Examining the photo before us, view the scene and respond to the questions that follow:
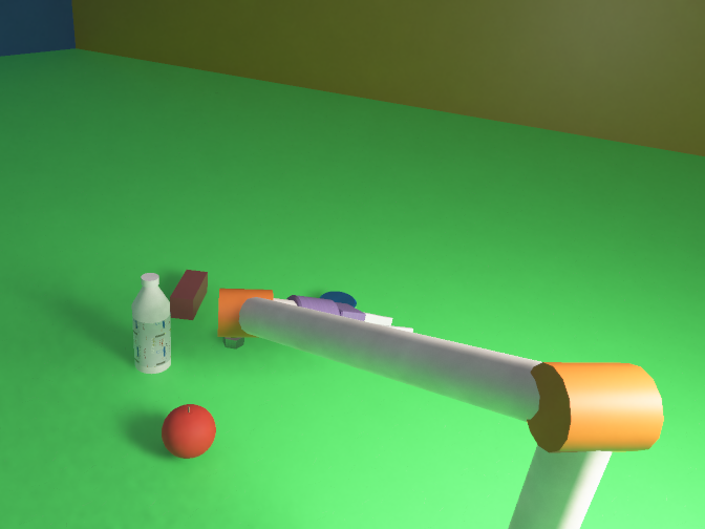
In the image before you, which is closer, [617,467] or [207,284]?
[617,467]

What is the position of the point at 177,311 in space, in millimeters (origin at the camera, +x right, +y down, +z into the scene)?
(-369, 99, 1198)

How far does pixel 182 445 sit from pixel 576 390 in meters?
0.606

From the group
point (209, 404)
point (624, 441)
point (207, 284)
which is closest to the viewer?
point (624, 441)

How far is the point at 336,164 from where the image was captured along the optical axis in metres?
2.327

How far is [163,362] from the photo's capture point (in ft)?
3.407

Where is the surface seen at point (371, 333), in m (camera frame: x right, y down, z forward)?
(0.019, 0.071, 0.596)

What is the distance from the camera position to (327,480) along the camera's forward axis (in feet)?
2.873

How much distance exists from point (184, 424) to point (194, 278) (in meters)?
0.483

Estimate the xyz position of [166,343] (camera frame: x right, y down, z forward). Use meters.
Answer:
(-0.338, 0.144, 1.029)

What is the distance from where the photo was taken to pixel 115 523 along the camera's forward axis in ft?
2.483

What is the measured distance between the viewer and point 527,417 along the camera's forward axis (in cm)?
47.1

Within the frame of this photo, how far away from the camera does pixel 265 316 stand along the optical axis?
715 mm

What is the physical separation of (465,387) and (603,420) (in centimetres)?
11.7

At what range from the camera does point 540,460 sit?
0.473 meters

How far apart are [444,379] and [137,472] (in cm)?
54.8

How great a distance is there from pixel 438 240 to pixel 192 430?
1086 mm

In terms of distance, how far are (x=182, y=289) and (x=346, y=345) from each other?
707 mm

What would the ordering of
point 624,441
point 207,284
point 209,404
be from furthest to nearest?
point 207,284, point 209,404, point 624,441

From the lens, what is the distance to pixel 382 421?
1.010m

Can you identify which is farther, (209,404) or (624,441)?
(209,404)

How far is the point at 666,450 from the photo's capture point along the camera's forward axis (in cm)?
104.5
